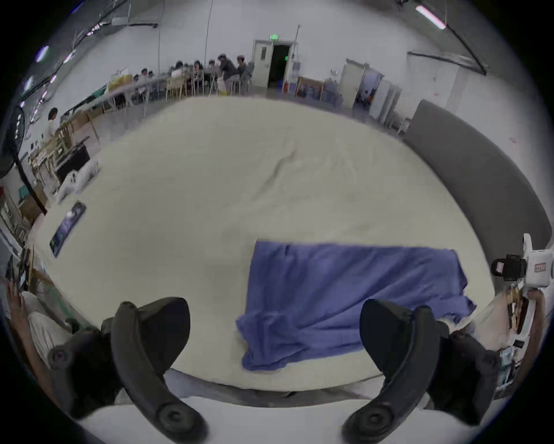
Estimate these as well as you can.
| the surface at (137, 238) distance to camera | 23 cm |
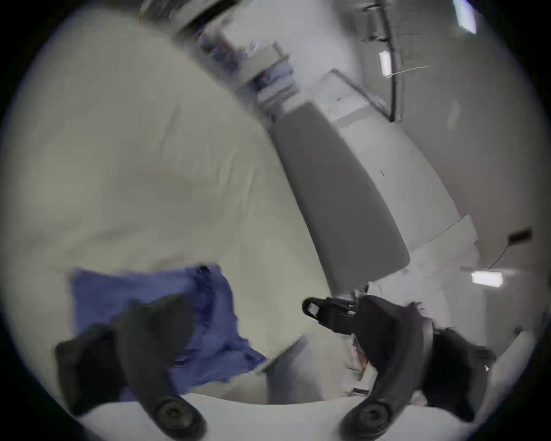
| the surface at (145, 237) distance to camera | 22 cm |
